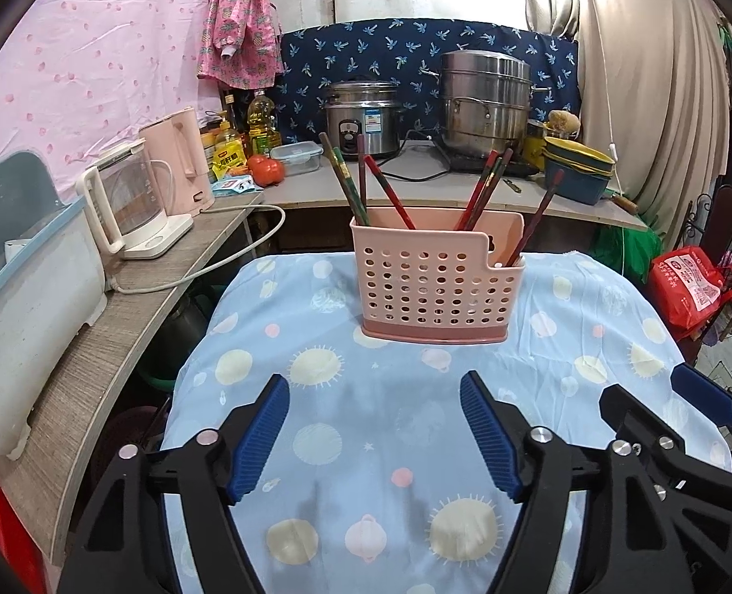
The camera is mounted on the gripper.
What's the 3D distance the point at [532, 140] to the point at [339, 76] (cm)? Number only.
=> 74.3
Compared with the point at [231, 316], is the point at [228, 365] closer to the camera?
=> yes
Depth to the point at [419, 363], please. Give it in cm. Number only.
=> 33.2
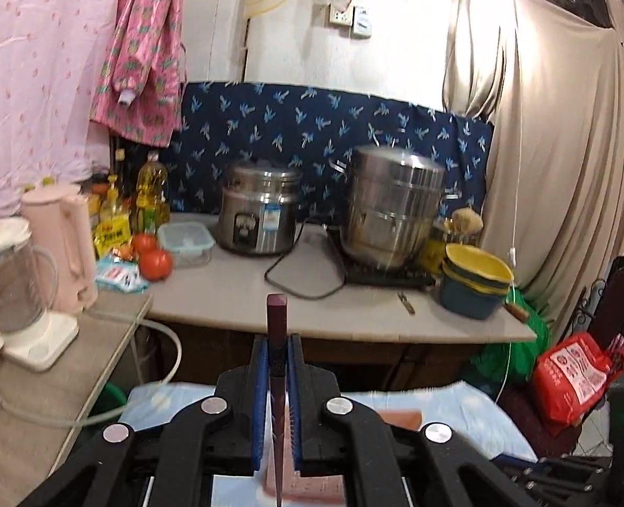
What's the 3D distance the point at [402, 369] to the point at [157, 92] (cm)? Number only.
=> 119.1
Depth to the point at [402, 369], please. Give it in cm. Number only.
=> 95.1
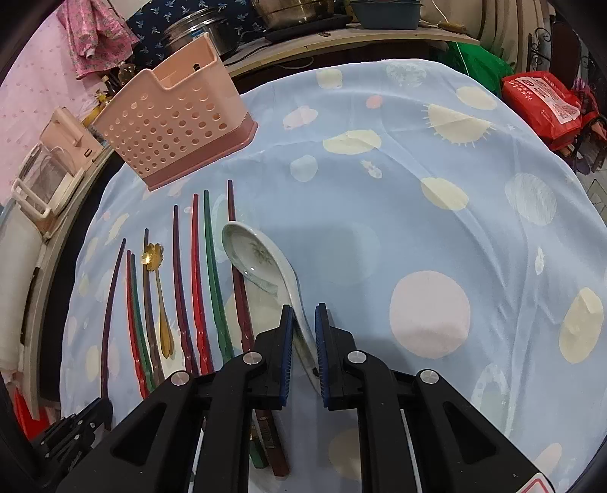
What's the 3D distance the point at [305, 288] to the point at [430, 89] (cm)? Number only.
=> 26.2
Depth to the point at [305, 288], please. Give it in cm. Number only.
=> 14.0
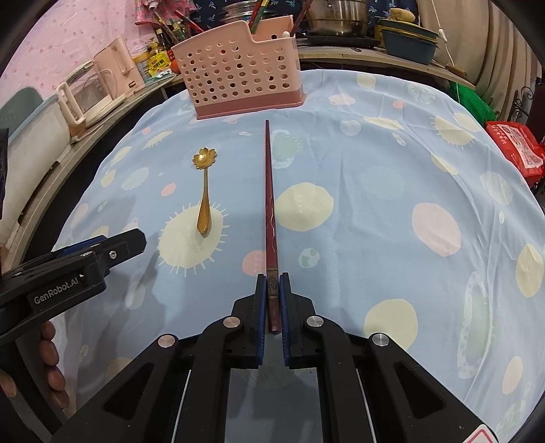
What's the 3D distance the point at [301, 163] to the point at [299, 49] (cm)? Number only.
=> 64.7
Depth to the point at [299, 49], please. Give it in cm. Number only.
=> 52.2
